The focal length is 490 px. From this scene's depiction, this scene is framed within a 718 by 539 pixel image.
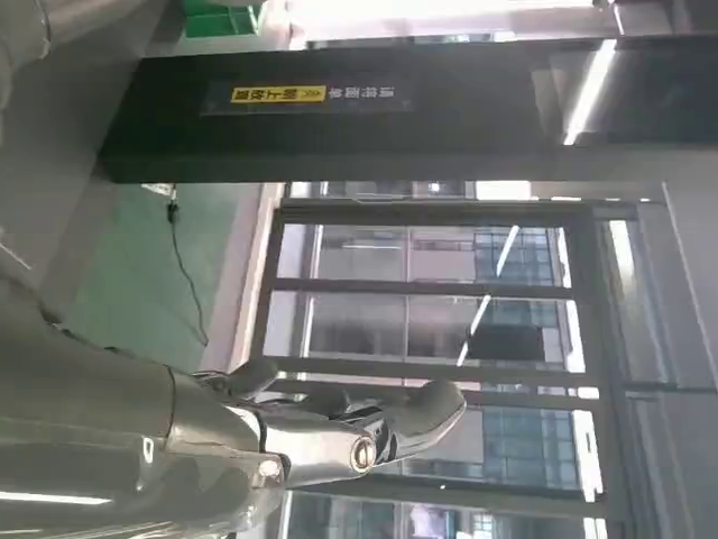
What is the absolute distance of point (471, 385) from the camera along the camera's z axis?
288.6 cm

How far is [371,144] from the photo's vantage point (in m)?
0.419

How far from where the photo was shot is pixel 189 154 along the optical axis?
43.2 cm

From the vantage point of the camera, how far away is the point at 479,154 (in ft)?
1.341
